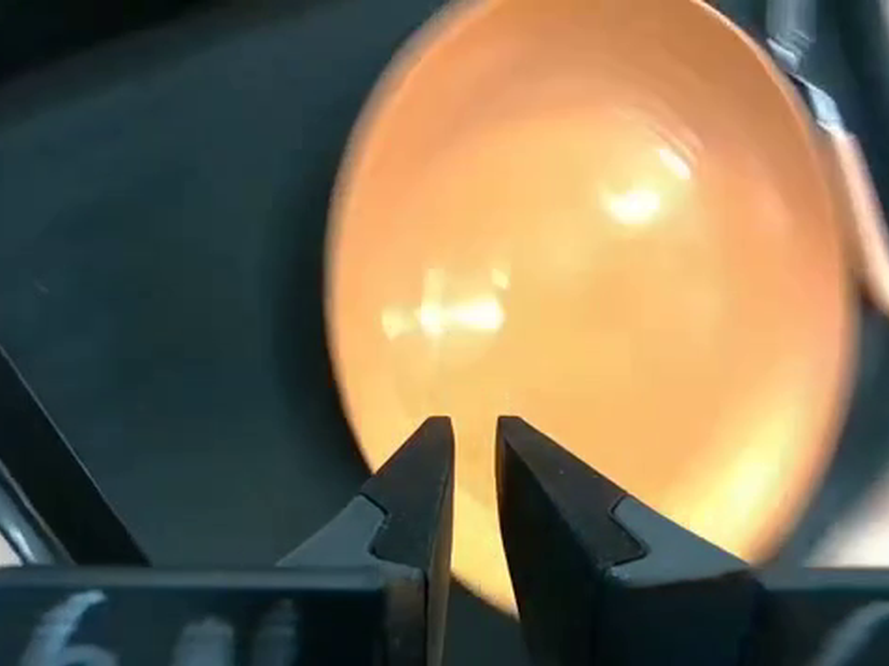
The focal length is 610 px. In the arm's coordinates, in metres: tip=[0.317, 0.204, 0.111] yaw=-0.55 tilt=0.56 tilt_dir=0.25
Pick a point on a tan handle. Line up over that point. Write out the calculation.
Tan handle: pixel (878, 267)
Where the gripper would land: (354, 413)
Error right in the picture ≈ 0.302 m
Error up in the picture ≈ 0.068 m
Picture right, in the arm's axes = (cos(yaw), sin(yaw)) = (cos(-0.55), sin(-0.55)) = (0.853, -0.523)
Picture up, in the arm's axes = (-sin(yaw), cos(yaw)) = (0.523, 0.853)
Move = error right × picture right + error up × picture up = 0.302 × (0.853, -0.523) + 0.068 × (0.523, 0.853) = (0.293, -0.100) m
Goal = tip + move = (0.317, 0.204) + (0.293, -0.100) = (0.610, 0.104) m
Length of the move = √(0.293² + (-0.100)²) = 0.310 m
Lined up already (within 0.02 m)? 0.310 ≥ 0.02, so no
